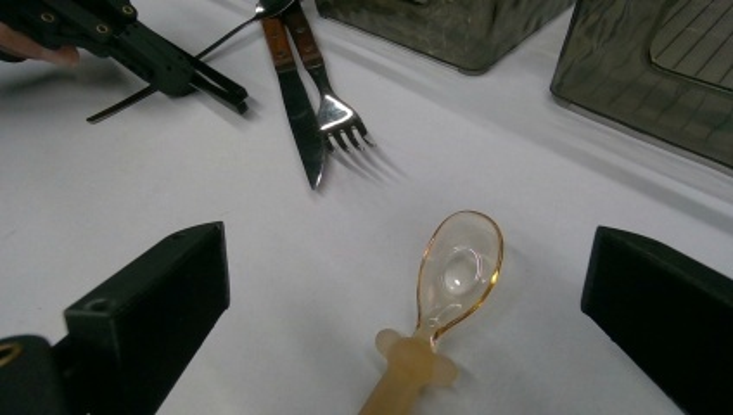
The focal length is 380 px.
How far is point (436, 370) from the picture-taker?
0.113m

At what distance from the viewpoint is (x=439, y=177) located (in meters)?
0.171

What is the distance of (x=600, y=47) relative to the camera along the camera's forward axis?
0.528 ft

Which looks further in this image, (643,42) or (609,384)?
(643,42)

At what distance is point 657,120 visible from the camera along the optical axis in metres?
0.164

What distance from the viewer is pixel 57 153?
0.221 m

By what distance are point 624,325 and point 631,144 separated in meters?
0.129

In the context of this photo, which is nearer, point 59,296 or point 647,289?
point 647,289

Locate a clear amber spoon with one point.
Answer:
[458, 267]

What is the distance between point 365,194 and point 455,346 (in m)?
0.075

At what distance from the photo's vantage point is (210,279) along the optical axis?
0.079 m

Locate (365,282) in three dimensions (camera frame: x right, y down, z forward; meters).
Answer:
(0.000, 0.029, 0.144)

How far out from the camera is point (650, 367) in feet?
0.226

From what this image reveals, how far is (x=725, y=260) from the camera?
0.130 m

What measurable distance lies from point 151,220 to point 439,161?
0.458 feet

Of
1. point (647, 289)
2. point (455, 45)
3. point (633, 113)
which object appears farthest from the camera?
point (455, 45)

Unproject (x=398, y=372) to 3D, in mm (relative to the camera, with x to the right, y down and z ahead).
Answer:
(10, 51, 116)

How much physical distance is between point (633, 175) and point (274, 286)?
6.16 inches
